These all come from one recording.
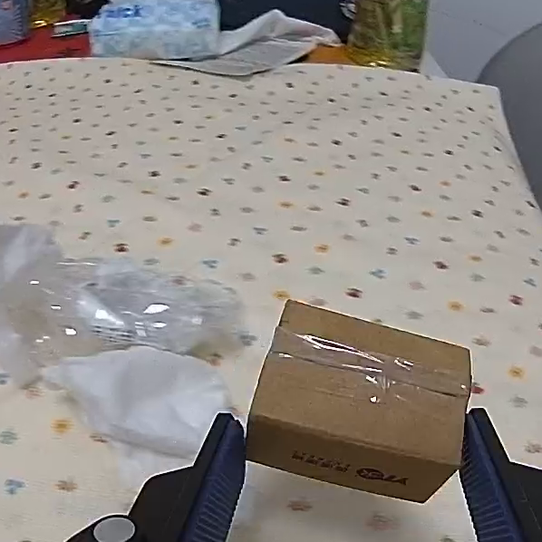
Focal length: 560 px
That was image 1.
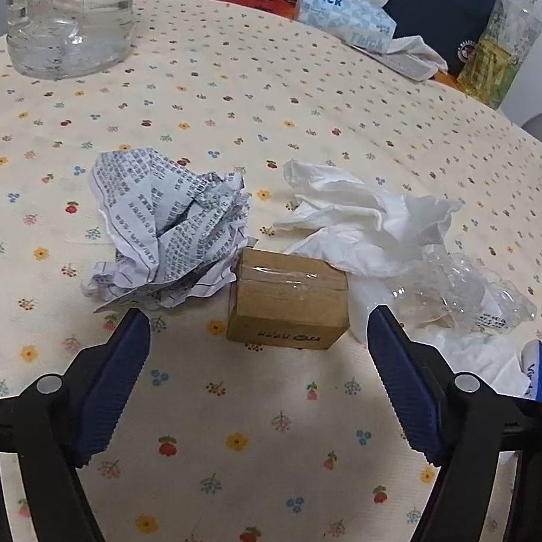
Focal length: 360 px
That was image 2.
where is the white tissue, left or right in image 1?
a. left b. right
a. left
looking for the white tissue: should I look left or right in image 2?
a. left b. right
b. right
